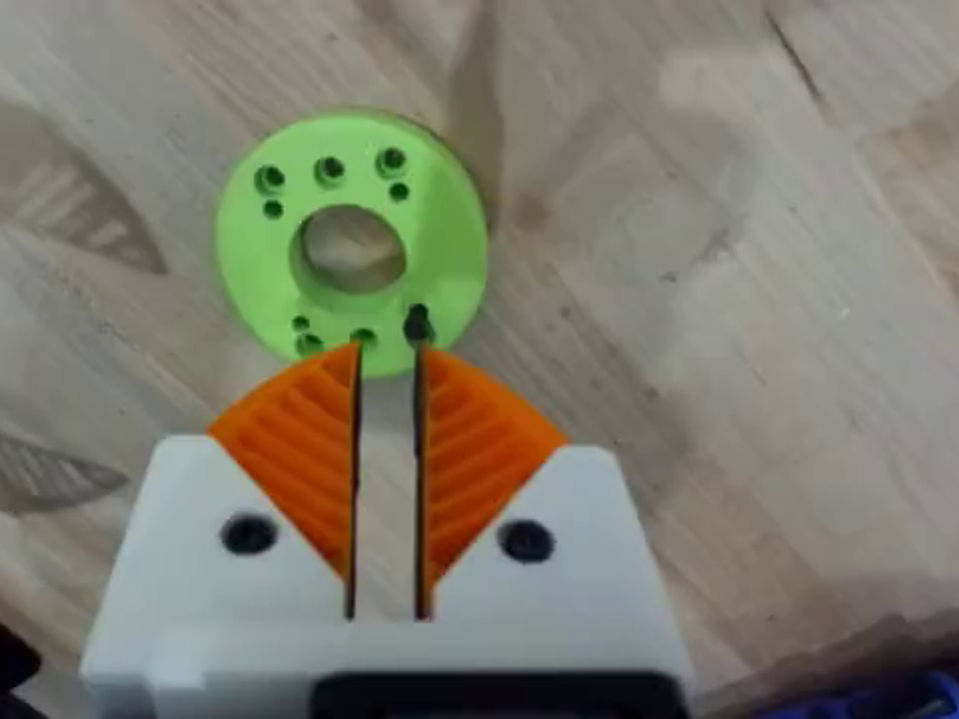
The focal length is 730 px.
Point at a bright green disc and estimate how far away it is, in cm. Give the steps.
Location: (362, 160)
Opposite edges: (216, 244), (486, 244)
Apparent size = 486 − 216 = 270 px
True size ≈ 8.6 cm
Distance = focal length × true size ÷ apparent size = 730 × 8.6 ÷ 270 = 23.3 cm
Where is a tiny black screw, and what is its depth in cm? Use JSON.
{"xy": [528, 542], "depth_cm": 13.9}
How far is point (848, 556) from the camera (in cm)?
29.0
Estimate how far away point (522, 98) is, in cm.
22.3
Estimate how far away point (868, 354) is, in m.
0.250
